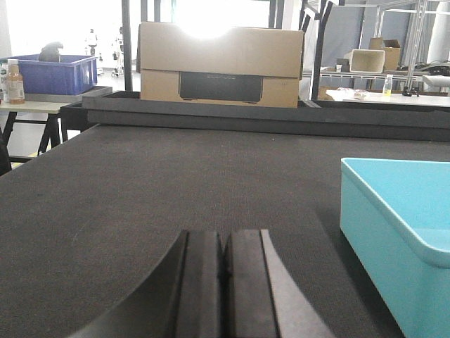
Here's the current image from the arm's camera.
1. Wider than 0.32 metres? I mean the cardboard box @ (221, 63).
No
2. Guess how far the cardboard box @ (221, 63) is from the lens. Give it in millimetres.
Roughly 967 millimetres.
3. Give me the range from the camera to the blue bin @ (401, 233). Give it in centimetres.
Roughly 29.9 centimetres from the viewpoint.
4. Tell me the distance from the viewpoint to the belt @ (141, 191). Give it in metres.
I'd say 0.572 metres.
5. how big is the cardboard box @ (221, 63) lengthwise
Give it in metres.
I make the cardboard box @ (221, 63) about 0.459 metres.
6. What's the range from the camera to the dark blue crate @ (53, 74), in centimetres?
The depth is 139.0 centimetres.
